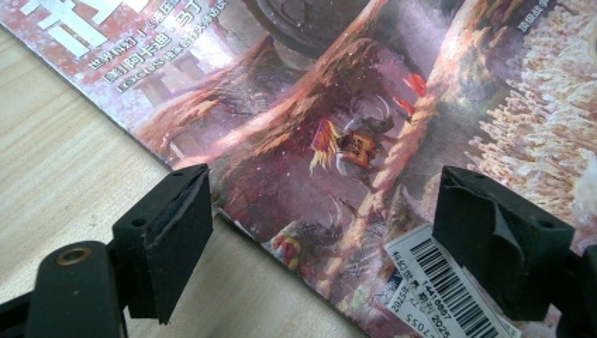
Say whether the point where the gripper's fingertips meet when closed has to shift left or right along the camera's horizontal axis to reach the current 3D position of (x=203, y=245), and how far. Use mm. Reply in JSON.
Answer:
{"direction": "left", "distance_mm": 38}

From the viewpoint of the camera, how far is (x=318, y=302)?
9.5 centimetres

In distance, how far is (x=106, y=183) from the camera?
10.7 centimetres

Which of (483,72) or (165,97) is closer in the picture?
(165,97)

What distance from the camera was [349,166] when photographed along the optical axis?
113mm

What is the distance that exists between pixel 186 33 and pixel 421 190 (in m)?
0.12

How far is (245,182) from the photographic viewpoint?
4.19 inches

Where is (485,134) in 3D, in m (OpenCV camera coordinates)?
(0.077, -0.014, 0.125)

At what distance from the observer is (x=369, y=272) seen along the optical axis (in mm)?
99

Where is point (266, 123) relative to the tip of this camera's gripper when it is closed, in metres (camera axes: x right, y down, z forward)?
(-0.022, -0.025, 0.004)

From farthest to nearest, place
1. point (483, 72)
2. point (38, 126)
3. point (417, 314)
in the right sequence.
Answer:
point (483, 72), point (38, 126), point (417, 314)

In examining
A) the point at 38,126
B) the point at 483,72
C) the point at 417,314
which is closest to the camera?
the point at 417,314

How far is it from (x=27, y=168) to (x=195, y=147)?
5.9 centimetres

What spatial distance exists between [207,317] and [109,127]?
0.08 metres

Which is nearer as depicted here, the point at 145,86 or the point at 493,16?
the point at 145,86

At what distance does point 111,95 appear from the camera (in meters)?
0.12

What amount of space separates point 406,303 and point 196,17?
0.14 meters

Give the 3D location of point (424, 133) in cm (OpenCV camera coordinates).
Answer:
(5.1, -1.5, 12.3)

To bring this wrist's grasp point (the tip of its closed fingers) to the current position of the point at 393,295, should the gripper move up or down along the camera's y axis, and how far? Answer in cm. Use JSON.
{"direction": "down", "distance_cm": 3.2}

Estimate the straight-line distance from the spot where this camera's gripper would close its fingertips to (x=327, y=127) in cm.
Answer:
2.5

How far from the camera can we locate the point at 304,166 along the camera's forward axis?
11.1cm

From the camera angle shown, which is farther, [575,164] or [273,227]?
[575,164]

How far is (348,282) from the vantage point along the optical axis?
0.318 ft

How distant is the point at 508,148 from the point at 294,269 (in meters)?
0.10

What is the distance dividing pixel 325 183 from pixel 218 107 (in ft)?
0.17

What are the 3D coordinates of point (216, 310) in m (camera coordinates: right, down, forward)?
(-0.025, 0.042, 0.091)

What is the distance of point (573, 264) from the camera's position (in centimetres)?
6.2
